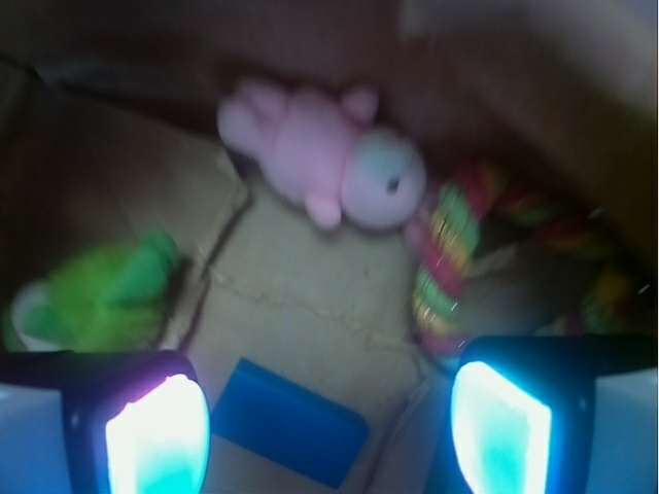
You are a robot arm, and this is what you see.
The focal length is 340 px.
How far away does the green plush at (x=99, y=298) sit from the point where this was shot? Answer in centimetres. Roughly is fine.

11 cm

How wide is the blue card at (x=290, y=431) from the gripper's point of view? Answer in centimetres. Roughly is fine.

3 cm

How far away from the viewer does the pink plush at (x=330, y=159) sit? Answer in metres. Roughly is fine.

0.12 m

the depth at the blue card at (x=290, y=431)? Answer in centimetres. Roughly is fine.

14 cm

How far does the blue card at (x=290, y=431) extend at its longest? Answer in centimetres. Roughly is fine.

6 cm

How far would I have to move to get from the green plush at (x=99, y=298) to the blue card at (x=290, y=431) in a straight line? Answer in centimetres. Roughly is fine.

9 cm

